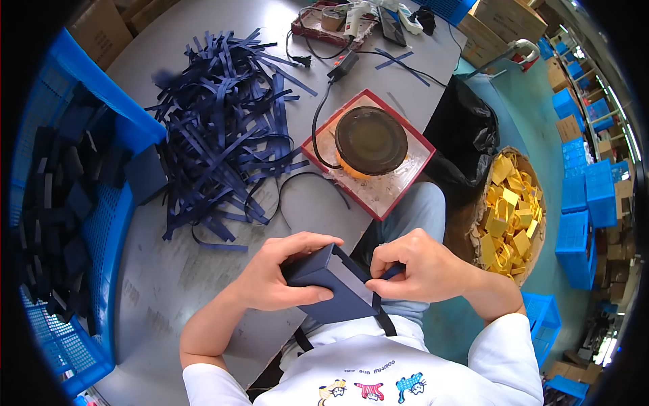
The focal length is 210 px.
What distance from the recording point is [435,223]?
17.79 inches

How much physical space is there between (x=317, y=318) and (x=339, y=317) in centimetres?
3.1

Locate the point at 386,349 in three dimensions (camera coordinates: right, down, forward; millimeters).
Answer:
(79, 212, 253)

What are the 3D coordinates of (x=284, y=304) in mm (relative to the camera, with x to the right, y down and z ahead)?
(-49, 98, 191)

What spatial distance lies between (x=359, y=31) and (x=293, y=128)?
0.38 metres

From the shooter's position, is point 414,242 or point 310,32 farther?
point 310,32

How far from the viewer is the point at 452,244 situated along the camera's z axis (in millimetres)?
798

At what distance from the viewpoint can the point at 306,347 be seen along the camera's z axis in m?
0.34

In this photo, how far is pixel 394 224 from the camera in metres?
0.52

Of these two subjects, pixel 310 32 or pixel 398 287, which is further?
pixel 310 32

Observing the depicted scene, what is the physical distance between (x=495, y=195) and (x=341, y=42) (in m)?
0.82

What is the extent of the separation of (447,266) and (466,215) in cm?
70.2

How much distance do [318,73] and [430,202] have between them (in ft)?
1.29

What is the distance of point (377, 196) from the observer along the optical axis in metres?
0.38

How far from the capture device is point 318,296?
191 millimetres

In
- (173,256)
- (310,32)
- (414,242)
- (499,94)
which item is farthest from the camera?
(499,94)

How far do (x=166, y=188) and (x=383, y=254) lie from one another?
39.5cm

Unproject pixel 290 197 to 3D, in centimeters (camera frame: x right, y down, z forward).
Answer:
(-7.3, -1.6, 35.3)

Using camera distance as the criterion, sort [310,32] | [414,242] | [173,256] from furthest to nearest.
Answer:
[310,32] > [173,256] > [414,242]

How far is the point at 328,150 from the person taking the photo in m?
0.37

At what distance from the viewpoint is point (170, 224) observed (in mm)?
304

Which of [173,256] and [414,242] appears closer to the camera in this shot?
[414,242]

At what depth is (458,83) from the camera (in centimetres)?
70.9
